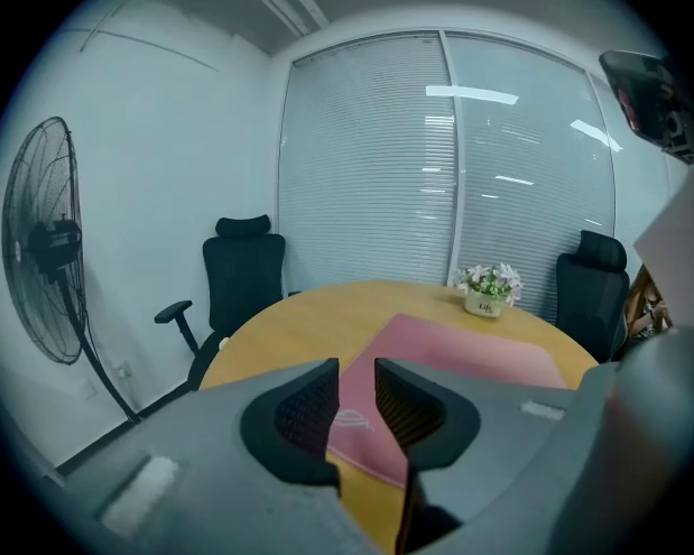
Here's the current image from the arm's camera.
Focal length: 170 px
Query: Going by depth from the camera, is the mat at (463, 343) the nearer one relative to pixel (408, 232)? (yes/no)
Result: yes
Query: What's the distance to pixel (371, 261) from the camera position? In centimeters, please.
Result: 93.4 cm.
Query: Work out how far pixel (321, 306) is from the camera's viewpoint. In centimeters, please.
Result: About 54.6 cm.
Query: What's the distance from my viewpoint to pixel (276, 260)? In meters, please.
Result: 1.041 m or so.
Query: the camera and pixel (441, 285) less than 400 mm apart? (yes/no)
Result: no
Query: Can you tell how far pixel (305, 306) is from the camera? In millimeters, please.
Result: Looks like 543 mm.
